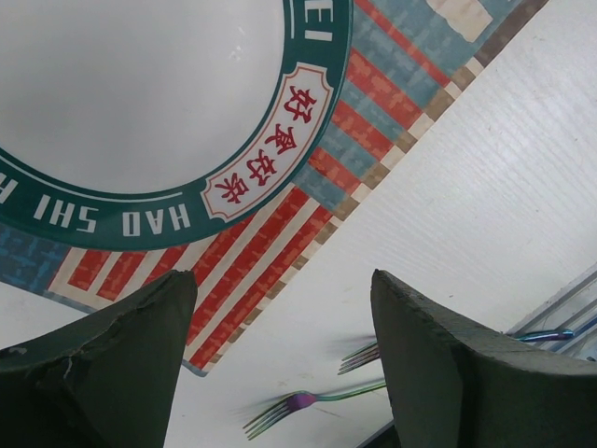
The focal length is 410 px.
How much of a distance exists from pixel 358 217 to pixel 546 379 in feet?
0.638

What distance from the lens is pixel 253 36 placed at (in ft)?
0.570

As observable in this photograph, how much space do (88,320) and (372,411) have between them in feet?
1.081

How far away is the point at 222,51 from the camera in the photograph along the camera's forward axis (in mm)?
175

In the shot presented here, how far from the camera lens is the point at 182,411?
31.9cm

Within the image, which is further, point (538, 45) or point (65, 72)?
point (538, 45)

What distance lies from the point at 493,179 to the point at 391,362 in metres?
0.168

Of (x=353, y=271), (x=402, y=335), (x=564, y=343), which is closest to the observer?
(x=402, y=335)

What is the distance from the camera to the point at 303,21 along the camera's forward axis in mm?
169

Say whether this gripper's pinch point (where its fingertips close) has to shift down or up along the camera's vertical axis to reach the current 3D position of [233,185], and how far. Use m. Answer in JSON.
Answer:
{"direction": "up", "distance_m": 0.039}

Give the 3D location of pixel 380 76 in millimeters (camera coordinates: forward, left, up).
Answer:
(198, -39, 72)

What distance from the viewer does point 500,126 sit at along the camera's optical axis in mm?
227

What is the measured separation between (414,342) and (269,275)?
149mm

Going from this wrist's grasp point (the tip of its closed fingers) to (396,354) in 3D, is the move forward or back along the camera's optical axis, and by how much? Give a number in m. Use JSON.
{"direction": "back", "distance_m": 0.034}

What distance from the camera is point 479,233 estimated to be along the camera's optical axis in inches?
10.54

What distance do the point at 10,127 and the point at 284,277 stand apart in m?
0.157

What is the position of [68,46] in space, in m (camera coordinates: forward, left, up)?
(0.165, 0.096, 0.074)

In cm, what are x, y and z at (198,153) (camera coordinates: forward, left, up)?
(19.7, 4.9, 3.5)

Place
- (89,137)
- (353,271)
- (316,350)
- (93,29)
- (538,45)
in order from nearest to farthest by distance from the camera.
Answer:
(93,29)
(89,137)
(538,45)
(353,271)
(316,350)

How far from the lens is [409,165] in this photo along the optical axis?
231mm

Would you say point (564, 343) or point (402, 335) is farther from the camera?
point (564, 343)

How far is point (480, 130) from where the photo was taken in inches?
8.92

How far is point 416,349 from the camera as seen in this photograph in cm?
9.9

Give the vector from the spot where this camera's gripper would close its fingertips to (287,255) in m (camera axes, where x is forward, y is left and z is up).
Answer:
(0.088, -0.001, 0.001)

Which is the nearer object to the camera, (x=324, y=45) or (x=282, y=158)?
(x=324, y=45)

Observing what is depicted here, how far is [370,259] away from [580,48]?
0.519ft

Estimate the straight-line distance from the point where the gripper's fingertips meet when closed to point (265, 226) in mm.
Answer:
85
